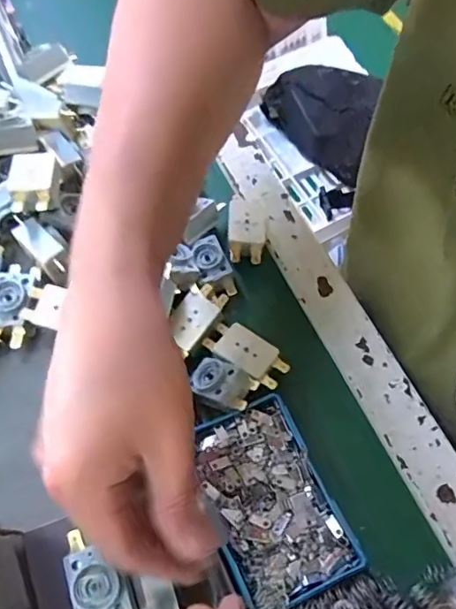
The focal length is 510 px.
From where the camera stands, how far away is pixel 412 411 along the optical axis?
0.329 m

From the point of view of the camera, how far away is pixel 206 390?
318mm

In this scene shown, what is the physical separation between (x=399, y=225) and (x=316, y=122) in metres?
0.383

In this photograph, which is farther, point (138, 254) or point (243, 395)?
point (243, 395)

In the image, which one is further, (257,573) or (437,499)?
(437,499)

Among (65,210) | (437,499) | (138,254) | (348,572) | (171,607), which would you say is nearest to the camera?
(138,254)

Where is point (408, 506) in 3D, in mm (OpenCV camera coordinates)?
(117, 133, 307)

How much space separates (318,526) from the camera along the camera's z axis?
282mm

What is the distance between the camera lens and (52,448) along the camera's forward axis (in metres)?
0.194

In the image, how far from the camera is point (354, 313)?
14.48 inches

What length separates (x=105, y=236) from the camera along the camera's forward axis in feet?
0.689

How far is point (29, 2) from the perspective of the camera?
552mm

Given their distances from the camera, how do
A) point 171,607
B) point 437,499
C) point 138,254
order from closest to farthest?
point 138,254 < point 171,607 < point 437,499

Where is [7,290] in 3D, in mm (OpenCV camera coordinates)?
(-139, -4, 331)

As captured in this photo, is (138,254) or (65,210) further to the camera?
(65,210)

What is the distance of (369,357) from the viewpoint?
350 mm

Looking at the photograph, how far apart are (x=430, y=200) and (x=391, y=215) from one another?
1.36 inches

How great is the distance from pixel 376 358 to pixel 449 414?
0.064 m

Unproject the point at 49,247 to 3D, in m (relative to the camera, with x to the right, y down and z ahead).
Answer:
(-0.115, -0.032, 0.340)

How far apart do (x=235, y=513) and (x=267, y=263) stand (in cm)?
18.2

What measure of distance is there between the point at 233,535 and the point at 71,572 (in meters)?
0.091

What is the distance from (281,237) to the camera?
0.403 m

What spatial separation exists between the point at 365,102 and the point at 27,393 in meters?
0.546
